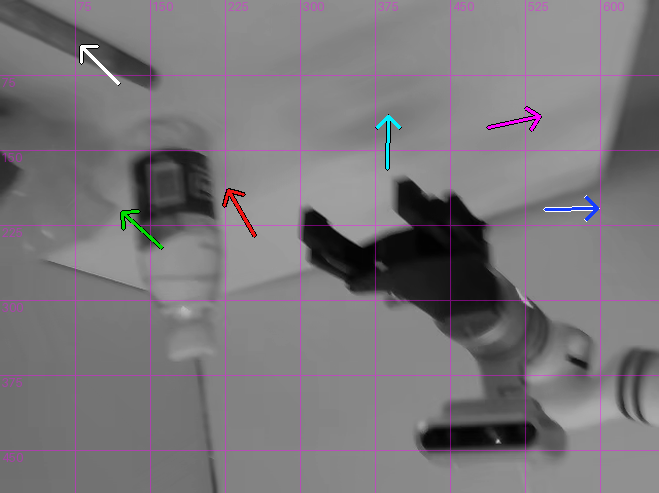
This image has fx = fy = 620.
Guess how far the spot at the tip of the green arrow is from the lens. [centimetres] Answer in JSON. {"estimate_cm": 60.1}
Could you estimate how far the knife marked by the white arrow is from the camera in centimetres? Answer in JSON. {"estimate_cm": 35.8}
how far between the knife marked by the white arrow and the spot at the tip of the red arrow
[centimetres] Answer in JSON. {"estimate_cm": 25.3}
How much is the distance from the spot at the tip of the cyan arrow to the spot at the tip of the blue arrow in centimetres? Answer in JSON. {"estimate_cm": 40.6}
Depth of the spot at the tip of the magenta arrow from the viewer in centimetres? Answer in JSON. {"estimate_cm": 58.5}
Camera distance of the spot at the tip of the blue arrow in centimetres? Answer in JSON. {"estimate_cm": 79.9}
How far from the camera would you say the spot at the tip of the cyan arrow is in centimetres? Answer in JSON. {"estimate_cm": 52.6}
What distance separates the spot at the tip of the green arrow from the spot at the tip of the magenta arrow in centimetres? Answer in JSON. {"estimate_cm": 40.4}
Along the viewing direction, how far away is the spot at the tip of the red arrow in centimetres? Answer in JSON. {"estimate_cm": 60.0}
